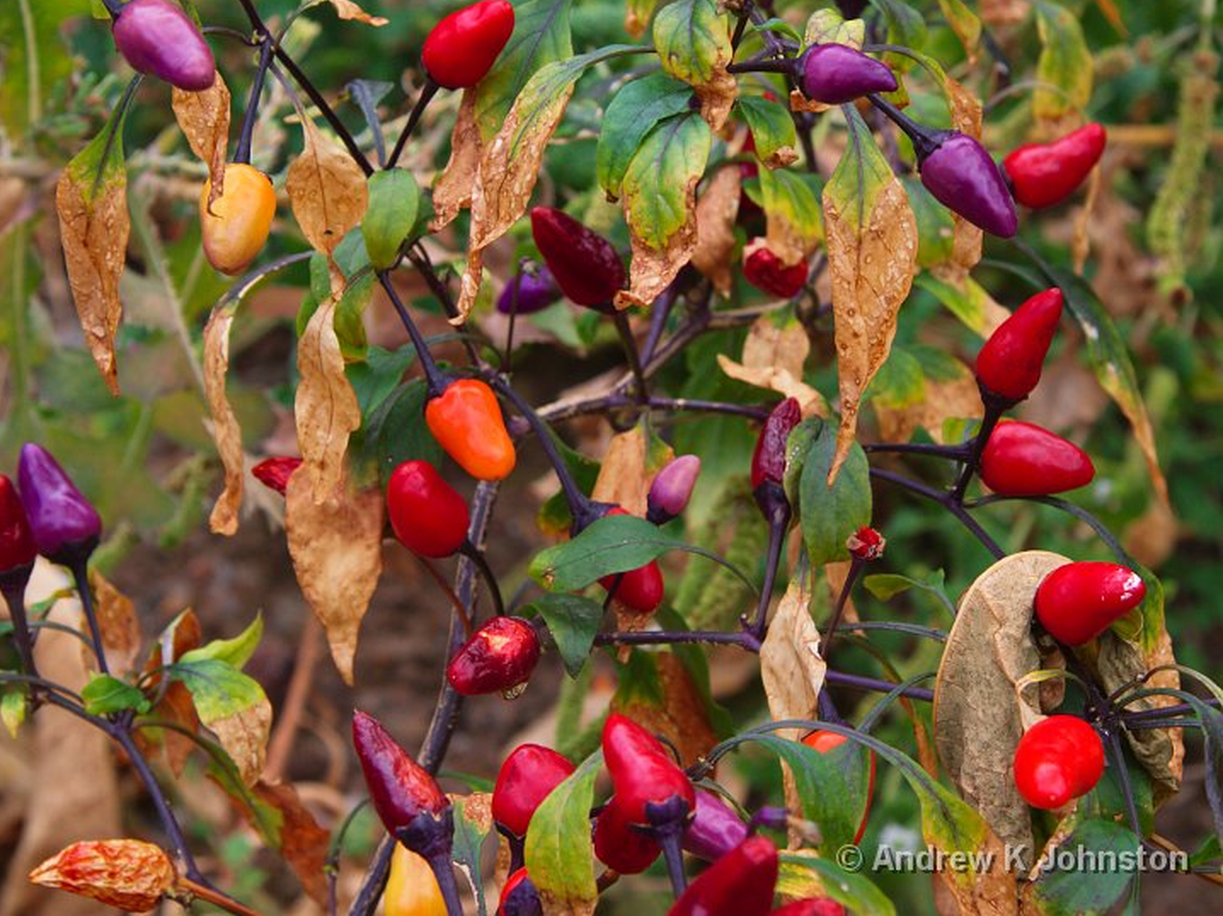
The curled dry leaf near <864, 269> sits 341mm from the camera.
The depth of the red chili pepper near <394, 778> is 351mm.
The image puts the dried brown leaf near <992, 690> at a depth of 359mm.
The estimated depth of the orange chili pepper near <472, 429> from the camera is 375mm.
In this image, the depth of the dry curled brown leaf near <336, 555> is roughly 392mm.
The real-world distance between the curled dry leaf near <864, 269> and the dried brown leaf near <992, 690> is approximately 72mm.
The purple chili pepper near <57, 508> sits 403mm from the camera.
The estimated depth of point <442, 511> from the camera is 374mm.
